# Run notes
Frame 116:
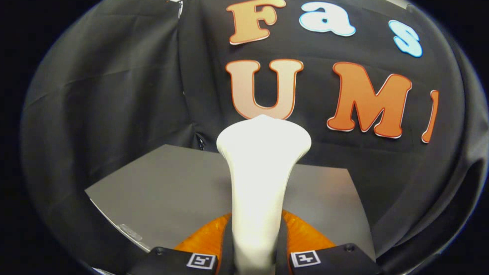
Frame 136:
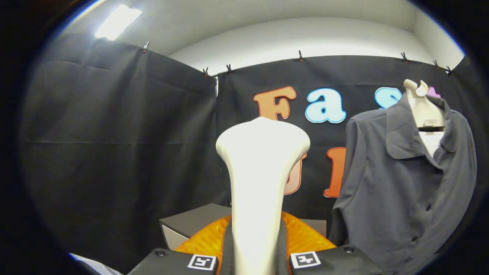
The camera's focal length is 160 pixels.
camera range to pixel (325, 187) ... 77.7 cm
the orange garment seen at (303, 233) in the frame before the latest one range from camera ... 8.6 cm
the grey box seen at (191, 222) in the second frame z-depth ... 48.9 cm
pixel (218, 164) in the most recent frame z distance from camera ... 112.0 cm
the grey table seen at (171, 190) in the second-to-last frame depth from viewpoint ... 27.0 cm
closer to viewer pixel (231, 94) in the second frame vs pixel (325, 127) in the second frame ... pixel (325, 127) in the second frame
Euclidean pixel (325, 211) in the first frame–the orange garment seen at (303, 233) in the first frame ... 15.6 cm
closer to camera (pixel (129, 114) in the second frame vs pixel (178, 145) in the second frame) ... pixel (129, 114) in the second frame
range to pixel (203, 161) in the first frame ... 38.5 cm
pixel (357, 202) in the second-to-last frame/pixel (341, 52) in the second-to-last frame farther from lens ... pixel (341, 52) in the second-to-last frame
